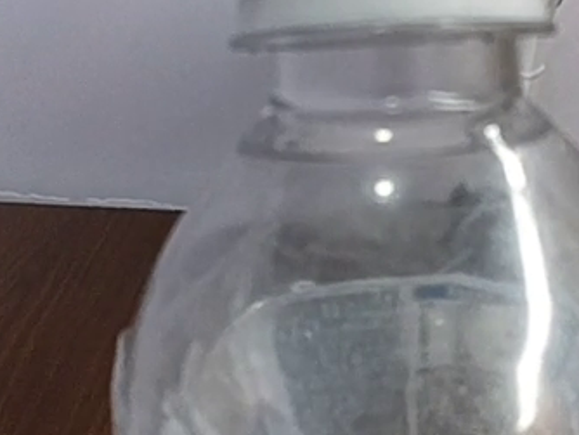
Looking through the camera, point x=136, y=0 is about 68.3 cm away.
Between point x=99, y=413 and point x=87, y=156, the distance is 43.3 cm.
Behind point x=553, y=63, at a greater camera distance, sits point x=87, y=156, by 13.5 cm.
